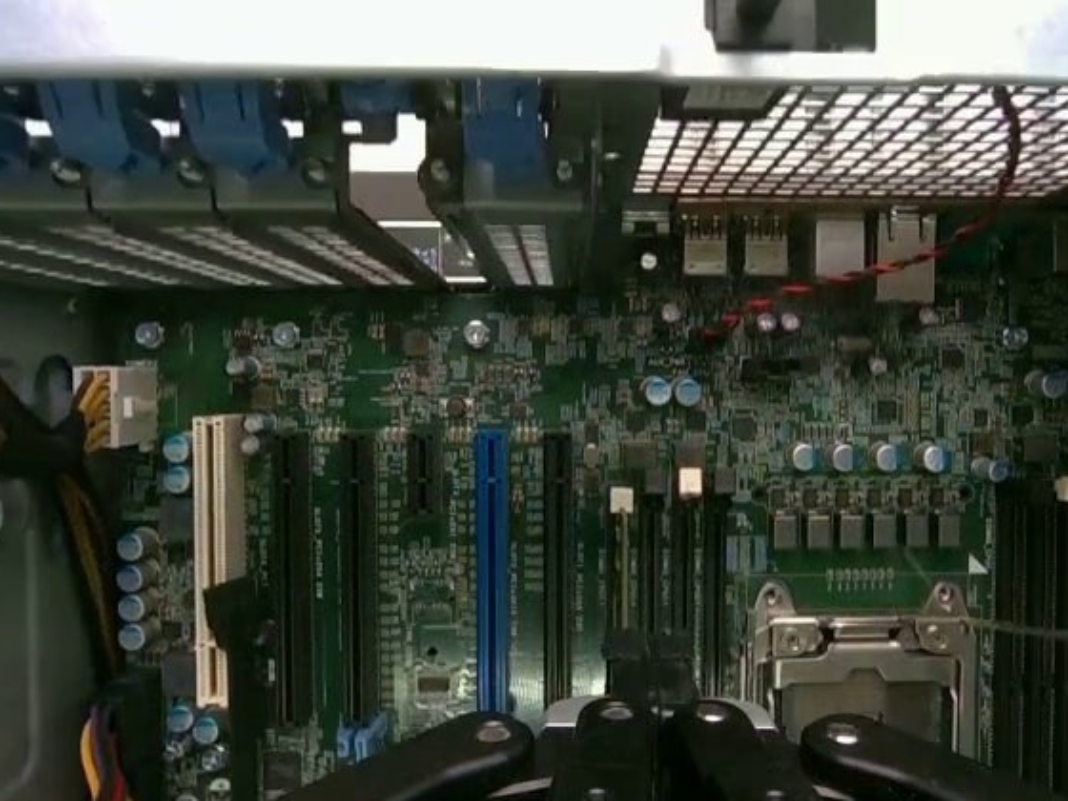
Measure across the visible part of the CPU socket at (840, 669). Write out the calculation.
Actual size ~ 7.5 cm
Opposite edges: (746, 669), (977, 669)
Apparent size = 977 - 746 = 231 px
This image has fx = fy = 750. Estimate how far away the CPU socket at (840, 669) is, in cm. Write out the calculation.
Distance from the camera = focal length * actual size / apparent size = 750 * 7.5 / 231 = 24.4 cm
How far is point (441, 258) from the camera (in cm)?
18.1
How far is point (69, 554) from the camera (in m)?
0.218
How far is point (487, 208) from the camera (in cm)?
12.7
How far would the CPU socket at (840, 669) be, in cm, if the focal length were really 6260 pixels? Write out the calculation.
Distance from the camera = focal length * actual size / apparent size = 6260 * 7.5 / 231 = 203.2 cm
